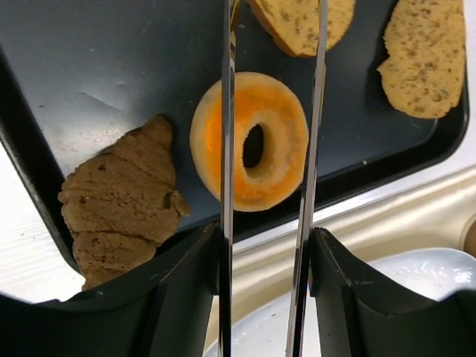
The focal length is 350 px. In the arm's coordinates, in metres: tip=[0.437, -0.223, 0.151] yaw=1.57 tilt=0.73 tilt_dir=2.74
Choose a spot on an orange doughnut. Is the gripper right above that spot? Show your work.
Orange doughnut: at (264, 102)
Where the gripper would land: (222, 189)
Gap right in the image ≈ 0.029 m
Gap up in the image ≈ 0.057 m
Image right, in the arm's axes = (cos(yaw), sin(yaw)) = (cos(1.57), sin(1.57)) = (0.001, 1.000)
Image up, in the arm's axes = (-sin(yaw), cos(yaw)) = (-1.000, 0.001)
Move = gap right × image right + gap up × image up = 0.029 × (0.001, 1.000) + 0.057 × (-1.000, 0.001) = (-0.057, 0.029) m
Target = tip + move = (0.437, -0.223) + (-0.057, 0.029) = (0.380, -0.194) m
Distance to move = √((-0.057)² + 0.029²) = 0.064 m
Lined up (within 0.02 m)? 0.064 ≥ 0.02, so no
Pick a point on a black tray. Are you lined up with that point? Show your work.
Black tray: at (96, 55)
Where the gripper would land: (222, 189)
Gap right in the image ≈ -0.074 m
Gap up in the image ≈ 0.087 m
Image right, in the arm's axes = (cos(yaw), sin(yaw)) = (cos(1.57), sin(1.57)) = (0.001, 1.000)
Image up, in the arm's axes = (-sin(yaw), cos(yaw)) = (-1.000, 0.001)
Move = gap right × image right + gap up × image up = -0.074 × (0.001, 1.000) + 0.087 × (-1.000, 0.001) = (-0.087, -0.074) m
Target = tip + move = (0.437, -0.223) + (-0.087, -0.074) = (0.350, -0.297) m
Distance to move = √((-0.087)² + (-0.074)²) = 0.114 m
Lined up (within 0.02 m)? 0.114 ≥ 0.02, so no
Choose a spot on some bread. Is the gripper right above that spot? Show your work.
Bread: at (423, 71)
Where the gripper would land: (222, 189)
Gap right in the image ≈ 0.160 m
Gap up in the image ≈ 0.084 m
Image right, in the arm's axes = (cos(yaw), sin(yaw)) = (cos(1.57), sin(1.57)) = (0.001, 1.000)
Image up, in the arm's axes = (-sin(yaw), cos(yaw)) = (-1.000, 0.001)
Move = gap right × image right + gap up × image up = 0.160 × (0.001, 1.000) + 0.084 × (-1.000, 0.001) = (-0.084, 0.160) m
Target = tip + move = (0.437, -0.223) + (-0.084, 0.160) = (0.353, -0.063) m
Distance to move = √((-0.084)² + 0.160²) = 0.181 m
Lined up (within 0.02 m)? 0.181 ≥ 0.02, so no
